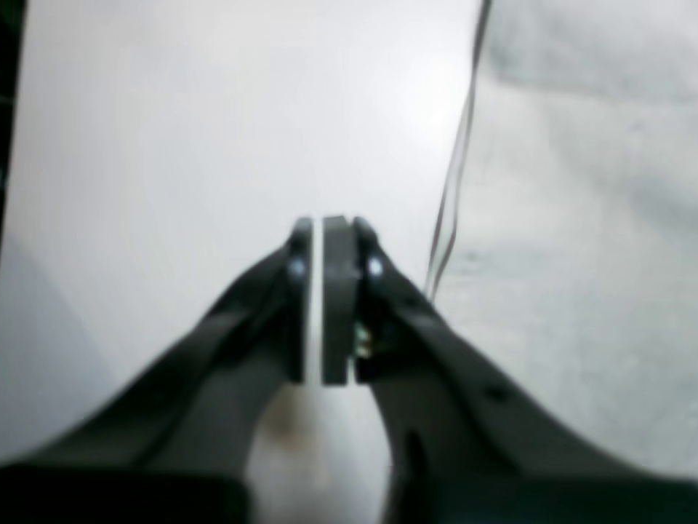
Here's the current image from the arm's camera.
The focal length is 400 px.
What's the camera's distance to point column 201, row 139 (centimeters)?
Answer:
Along the camera's viewing axis, point column 201, row 139 is 19.7 cm out.
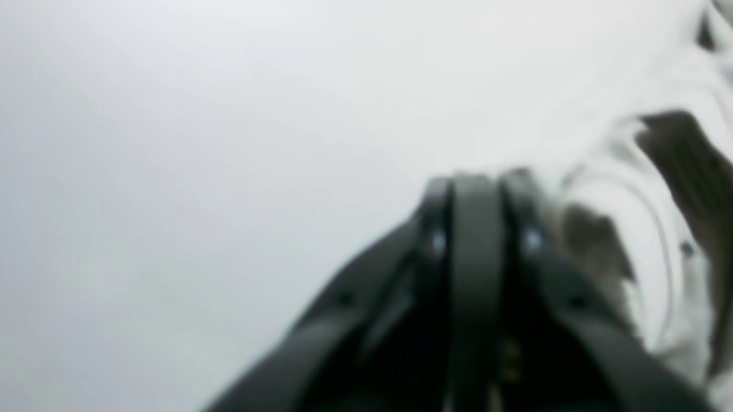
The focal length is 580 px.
What's the camera's distance to point column 200, row 195 (centimeters)?
Answer:
Along the camera's viewing axis, point column 200, row 195 is 17.4 cm out.
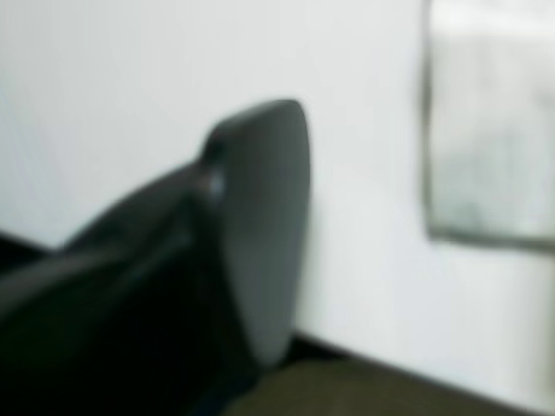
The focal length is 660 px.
What's the camera's distance to point column 79, row 11 (centimeters)?
Answer:
Along the camera's viewing axis, point column 79, row 11 is 17.0 cm out.
